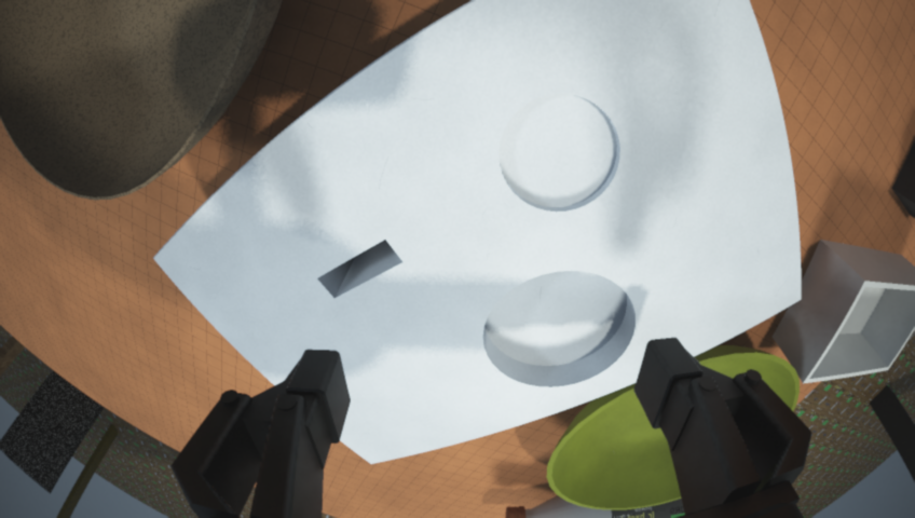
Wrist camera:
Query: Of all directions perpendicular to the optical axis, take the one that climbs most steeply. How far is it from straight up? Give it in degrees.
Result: 58°.
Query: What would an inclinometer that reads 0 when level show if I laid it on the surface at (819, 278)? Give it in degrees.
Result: 90°.
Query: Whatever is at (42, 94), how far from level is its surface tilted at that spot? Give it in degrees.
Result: 61°.
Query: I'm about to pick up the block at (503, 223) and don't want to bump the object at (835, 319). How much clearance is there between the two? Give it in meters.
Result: 0.05 m.
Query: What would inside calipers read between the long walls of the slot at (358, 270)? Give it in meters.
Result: 0.01 m.
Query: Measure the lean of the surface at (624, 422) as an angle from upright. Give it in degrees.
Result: 90°.
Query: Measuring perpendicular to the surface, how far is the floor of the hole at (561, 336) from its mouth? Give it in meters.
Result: 0.01 m.
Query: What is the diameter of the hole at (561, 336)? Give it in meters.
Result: 0.05 m.
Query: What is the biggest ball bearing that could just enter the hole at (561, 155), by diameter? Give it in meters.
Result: 0.03 m.
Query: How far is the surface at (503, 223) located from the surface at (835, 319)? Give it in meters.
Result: 0.19 m.
